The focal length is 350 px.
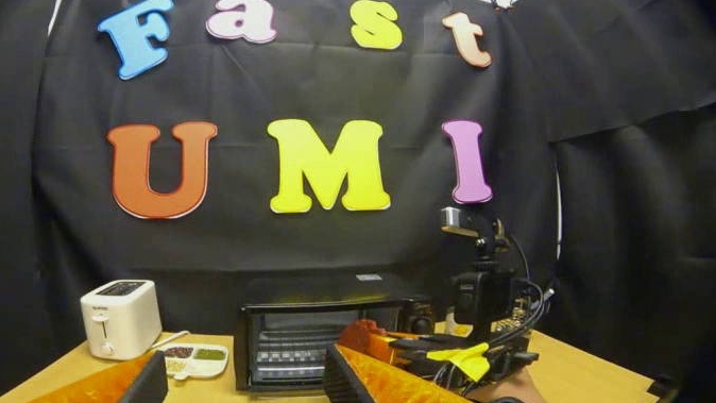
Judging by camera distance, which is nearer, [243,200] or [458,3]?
[243,200]

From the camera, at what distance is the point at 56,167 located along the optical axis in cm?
62.8

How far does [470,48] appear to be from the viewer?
114.4 centimetres

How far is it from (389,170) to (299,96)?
34.6 cm

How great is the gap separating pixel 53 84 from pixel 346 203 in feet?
3.085

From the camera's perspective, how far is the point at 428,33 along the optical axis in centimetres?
110.0

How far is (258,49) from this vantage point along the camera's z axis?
86.7cm

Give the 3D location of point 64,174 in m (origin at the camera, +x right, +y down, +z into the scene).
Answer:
(-0.752, -0.089, 0.638)

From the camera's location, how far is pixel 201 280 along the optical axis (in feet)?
2.531

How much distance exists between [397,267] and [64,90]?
1113 millimetres

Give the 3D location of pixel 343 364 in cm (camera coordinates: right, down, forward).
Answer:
(-0.1, 7.6, 12.7)

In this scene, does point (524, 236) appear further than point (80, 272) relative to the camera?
Yes

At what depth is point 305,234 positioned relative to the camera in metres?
0.868

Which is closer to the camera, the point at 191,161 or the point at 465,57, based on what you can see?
the point at 191,161

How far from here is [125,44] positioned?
0.717m

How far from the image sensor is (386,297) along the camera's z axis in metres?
0.541

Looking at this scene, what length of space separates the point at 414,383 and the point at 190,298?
0.813m

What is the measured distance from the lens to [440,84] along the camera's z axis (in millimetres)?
1058

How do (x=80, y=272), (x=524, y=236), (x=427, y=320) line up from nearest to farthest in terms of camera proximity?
(x=427, y=320) < (x=80, y=272) < (x=524, y=236)

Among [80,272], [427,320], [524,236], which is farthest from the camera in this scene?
[524,236]

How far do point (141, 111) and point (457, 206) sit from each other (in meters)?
0.953

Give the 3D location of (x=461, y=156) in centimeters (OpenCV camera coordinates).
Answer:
(33.2, -15.4, 102.7)

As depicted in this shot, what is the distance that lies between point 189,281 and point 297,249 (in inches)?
11.72
